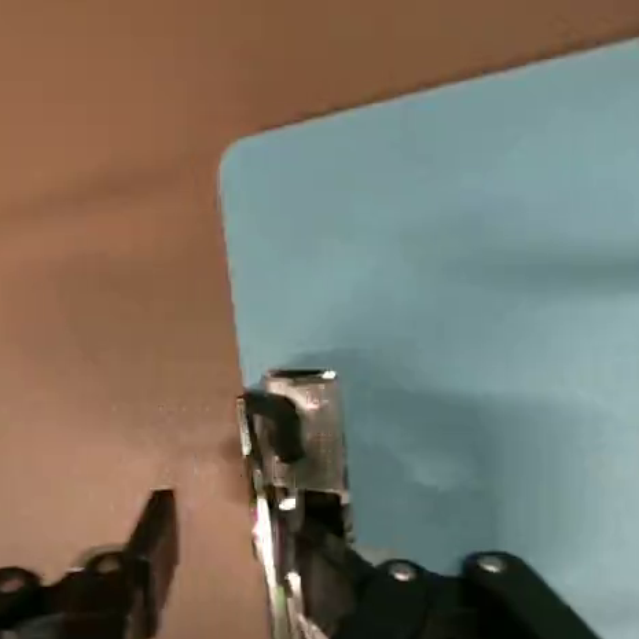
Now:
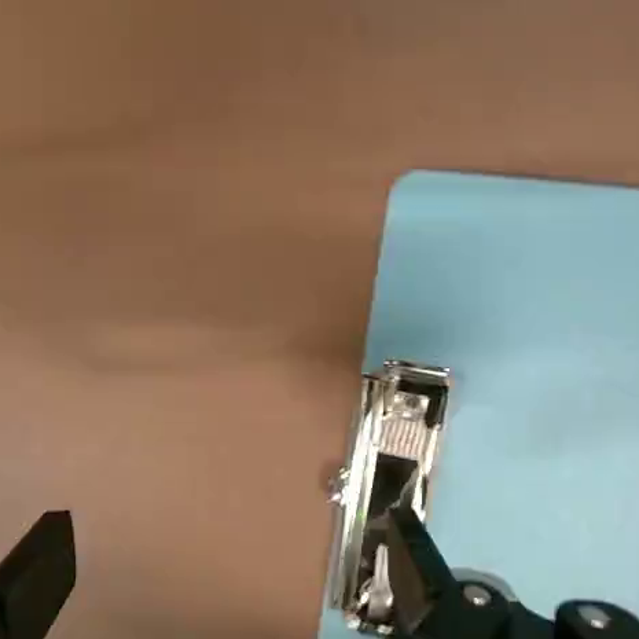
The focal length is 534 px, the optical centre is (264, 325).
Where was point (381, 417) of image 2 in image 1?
moved
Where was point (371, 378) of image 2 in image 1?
moved
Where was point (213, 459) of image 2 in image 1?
[180, 449]
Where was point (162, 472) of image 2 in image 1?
[130, 467]
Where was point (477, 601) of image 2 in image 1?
on the gripper
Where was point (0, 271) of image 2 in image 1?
out of view
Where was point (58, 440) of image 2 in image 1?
[27, 437]
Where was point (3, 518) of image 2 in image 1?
out of view
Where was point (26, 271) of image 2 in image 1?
out of view
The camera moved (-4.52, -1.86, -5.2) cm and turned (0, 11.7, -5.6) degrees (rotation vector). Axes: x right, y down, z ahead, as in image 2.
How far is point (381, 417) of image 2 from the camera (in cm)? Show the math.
Same point in image 1: it moved, so can't triangulate
Depth by eye ≈ 19.0 cm
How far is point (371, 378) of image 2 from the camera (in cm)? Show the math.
Same point in image 1: it moved, so can't triangulate
Depth by eye ≈ 19.2 cm
